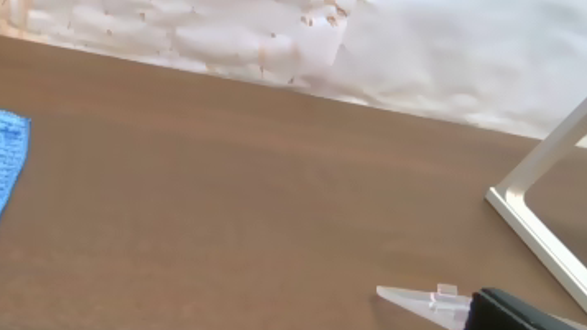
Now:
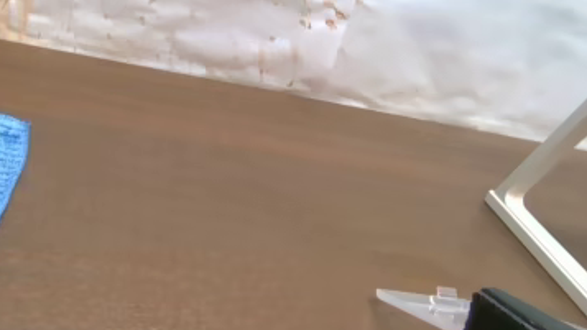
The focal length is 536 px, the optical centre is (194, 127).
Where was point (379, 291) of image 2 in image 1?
[379, 288]
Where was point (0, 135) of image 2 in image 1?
[1, 131]
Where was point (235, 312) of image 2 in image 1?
[236, 309]
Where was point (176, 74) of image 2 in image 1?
[177, 71]
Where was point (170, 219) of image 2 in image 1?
[170, 215]
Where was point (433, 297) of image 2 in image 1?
[433, 295]
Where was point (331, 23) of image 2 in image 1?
[332, 20]
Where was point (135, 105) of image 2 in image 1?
[136, 102]
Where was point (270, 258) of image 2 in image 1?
[271, 255]
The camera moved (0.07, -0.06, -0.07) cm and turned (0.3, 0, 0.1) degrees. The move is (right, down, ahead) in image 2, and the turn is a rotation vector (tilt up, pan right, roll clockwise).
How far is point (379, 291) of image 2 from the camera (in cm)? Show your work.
Match in image 1: (379, 288)
Lens distortion: small
Without the rotation = (379, 288) rotated by (-0.3, 0, -0.1) degrees = (380, 291)
Parallax in x = 380 - 379 = 1 px, too small to triangulate
Depth by eye ≈ 37.2 cm
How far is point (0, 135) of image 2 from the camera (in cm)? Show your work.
Match in image 1: (1, 131)
Lens distortion: small
Without the rotation = (1, 131) rotated by (-0.3, 0, -0.1) degrees = (1, 134)
Parallax in x = 1 - 0 = 1 px, too small to triangulate
Depth by eye ≈ 41.4 cm
